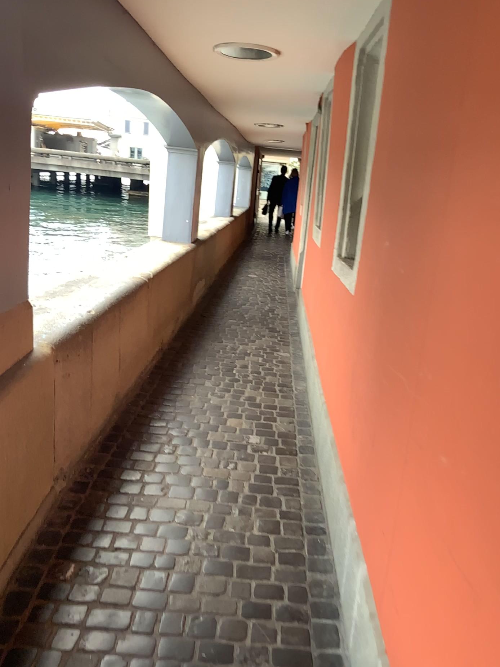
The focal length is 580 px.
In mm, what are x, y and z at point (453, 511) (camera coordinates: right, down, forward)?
(353, 308, 997)

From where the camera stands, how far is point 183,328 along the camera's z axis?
4.93m

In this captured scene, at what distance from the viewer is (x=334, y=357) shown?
2.52 m

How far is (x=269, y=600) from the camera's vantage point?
191cm

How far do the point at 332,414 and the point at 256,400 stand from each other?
1.21m

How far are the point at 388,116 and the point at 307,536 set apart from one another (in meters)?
1.57

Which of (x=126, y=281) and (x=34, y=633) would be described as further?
(x=126, y=281)

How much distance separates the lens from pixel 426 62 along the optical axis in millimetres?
1419

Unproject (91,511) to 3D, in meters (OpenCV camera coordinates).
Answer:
(-0.63, 0.71, 2.31)

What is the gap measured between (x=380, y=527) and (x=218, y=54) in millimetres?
2982

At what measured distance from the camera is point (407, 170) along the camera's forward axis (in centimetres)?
155

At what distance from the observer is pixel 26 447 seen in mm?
1933

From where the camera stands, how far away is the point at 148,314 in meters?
3.90

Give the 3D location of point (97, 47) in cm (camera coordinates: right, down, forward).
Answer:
(-64, -119, 239)

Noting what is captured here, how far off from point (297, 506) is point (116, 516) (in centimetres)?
76

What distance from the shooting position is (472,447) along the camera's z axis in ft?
3.00

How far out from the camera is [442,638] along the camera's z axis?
988 millimetres

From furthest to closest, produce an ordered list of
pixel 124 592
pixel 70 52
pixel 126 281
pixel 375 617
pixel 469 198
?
pixel 126 281 → pixel 70 52 → pixel 124 592 → pixel 375 617 → pixel 469 198

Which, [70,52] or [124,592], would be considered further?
[70,52]

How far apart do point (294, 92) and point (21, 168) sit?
331 centimetres

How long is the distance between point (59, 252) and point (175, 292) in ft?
3.35

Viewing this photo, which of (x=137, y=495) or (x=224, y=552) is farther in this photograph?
(x=137, y=495)

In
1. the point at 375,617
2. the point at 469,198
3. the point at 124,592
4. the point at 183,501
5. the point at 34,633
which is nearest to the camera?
the point at 469,198
